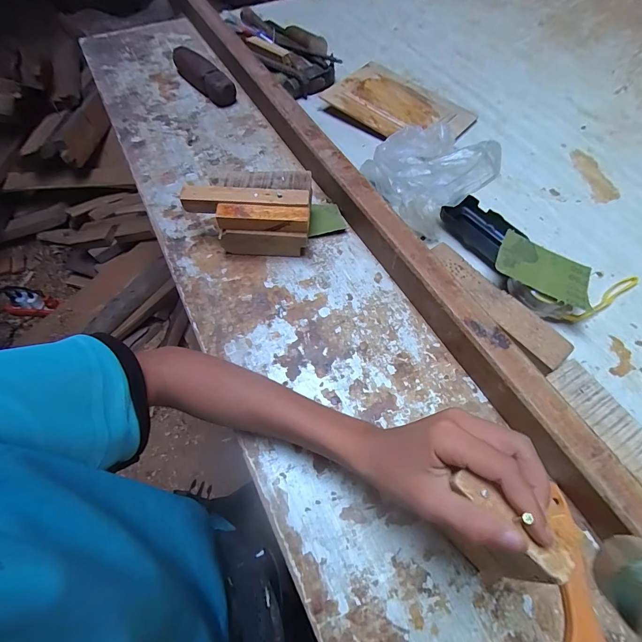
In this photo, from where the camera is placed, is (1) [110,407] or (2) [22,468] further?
(1) [110,407]

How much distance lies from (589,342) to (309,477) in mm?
336

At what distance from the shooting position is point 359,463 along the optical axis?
0.253 m

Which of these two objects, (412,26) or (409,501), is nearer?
(409,501)

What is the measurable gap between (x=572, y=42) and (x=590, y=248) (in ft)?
1.913

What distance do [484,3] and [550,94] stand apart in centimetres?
37.4

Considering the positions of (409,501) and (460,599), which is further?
(460,599)

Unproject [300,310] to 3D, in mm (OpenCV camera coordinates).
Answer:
(-24, -12, 405)

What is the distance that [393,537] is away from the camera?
29.6 centimetres

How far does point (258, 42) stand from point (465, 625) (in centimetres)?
88.6

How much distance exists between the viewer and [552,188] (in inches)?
20.37

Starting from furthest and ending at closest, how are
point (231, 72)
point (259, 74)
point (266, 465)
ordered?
point (231, 72) > point (259, 74) > point (266, 465)

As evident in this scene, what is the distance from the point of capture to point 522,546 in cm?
18.8

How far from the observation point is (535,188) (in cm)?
51.6

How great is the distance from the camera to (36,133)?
148.0 centimetres

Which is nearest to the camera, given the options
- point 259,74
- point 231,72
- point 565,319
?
point 565,319

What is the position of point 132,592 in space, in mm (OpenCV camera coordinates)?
(-112, 161, 211)

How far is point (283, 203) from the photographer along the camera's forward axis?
1.346ft

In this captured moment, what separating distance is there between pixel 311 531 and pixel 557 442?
0.217 meters

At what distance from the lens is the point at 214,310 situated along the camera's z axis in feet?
1.331

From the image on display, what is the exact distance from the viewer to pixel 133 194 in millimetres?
1359

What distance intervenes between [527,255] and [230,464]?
96.2 centimetres

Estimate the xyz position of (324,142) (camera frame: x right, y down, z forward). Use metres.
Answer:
(0.004, -0.242, 0.483)
